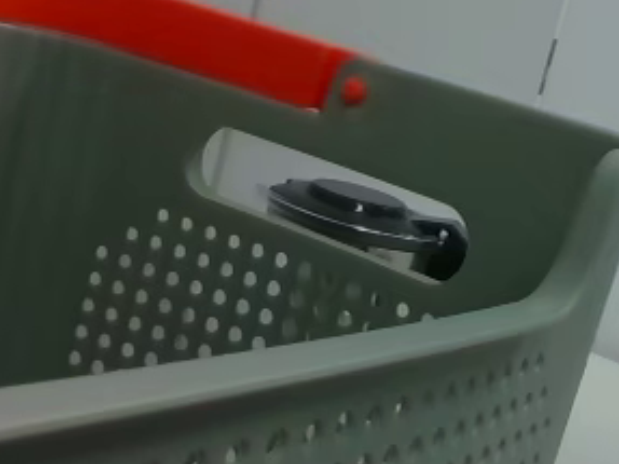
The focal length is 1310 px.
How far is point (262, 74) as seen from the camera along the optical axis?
451mm

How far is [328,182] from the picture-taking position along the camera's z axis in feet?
2.031

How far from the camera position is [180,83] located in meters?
0.466

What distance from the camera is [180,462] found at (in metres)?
0.200

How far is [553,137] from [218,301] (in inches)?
5.44

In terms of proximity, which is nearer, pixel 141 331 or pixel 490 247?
pixel 490 247

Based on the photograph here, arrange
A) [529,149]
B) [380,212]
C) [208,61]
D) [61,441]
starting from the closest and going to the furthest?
[61,441] → [529,149] → [208,61] → [380,212]

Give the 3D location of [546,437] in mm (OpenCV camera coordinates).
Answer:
(62, 54, 344)

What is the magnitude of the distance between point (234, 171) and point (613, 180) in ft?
1.215

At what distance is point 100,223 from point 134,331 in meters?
0.041

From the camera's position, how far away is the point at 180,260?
1.534 feet

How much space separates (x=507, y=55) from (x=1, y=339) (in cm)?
46.2

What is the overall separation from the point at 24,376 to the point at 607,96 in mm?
530

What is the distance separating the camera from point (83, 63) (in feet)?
1.558

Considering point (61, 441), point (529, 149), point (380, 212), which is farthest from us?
point (380, 212)

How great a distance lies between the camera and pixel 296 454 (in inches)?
8.90

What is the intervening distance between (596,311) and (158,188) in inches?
7.23

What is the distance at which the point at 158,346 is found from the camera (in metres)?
0.472

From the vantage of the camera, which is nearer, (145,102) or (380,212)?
(145,102)

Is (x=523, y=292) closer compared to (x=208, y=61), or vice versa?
(x=523, y=292)

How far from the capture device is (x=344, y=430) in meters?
0.239

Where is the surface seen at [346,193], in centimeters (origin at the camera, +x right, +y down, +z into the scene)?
(1.7, -1.8, 60.3)

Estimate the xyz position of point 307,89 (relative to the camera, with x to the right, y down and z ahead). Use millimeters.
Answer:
(-1, -48, 443)
